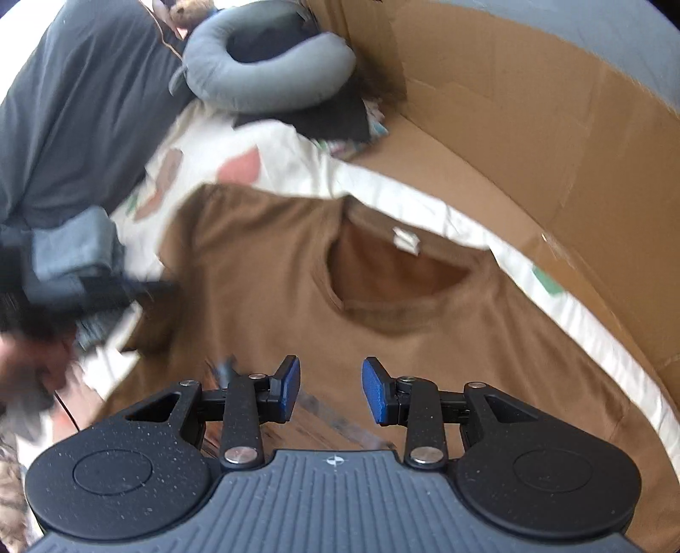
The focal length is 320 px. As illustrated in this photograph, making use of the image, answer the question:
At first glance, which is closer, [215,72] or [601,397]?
[601,397]

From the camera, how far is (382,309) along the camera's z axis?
0.29 m

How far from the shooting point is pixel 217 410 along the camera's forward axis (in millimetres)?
81

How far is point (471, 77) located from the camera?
25.7 centimetres

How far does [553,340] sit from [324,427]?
0.22 meters

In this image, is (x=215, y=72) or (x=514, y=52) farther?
(x=215, y=72)

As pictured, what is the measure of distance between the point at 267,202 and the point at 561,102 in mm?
342

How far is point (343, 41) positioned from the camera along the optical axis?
380 mm

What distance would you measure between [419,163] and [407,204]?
0.10 m

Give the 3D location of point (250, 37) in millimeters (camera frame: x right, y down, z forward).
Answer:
(-152, -426, 391)

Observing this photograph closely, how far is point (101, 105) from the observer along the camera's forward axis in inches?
14.97

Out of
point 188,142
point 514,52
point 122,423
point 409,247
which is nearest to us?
point 122,423

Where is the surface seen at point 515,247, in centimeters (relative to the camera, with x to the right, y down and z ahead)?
(19.6, -4.8, 31.5)

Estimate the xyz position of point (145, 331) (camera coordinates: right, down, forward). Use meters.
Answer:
(-0.235, 0.049, 0.328)

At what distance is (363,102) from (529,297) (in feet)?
1.23

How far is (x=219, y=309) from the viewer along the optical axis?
33.1 centimetres

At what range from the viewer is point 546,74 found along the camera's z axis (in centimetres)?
17.6

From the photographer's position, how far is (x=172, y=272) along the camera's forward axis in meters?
0.35

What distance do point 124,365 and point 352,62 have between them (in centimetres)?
54.1

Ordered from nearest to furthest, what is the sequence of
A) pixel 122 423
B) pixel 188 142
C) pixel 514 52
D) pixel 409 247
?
1. pixel 122 423
2. pixel 514 52
3. pixel 409 247
4. pixel 188 142

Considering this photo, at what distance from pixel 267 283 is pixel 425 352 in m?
0.18

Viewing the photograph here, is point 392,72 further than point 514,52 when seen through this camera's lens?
Yes

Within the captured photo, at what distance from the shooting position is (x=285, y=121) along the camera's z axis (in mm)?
411
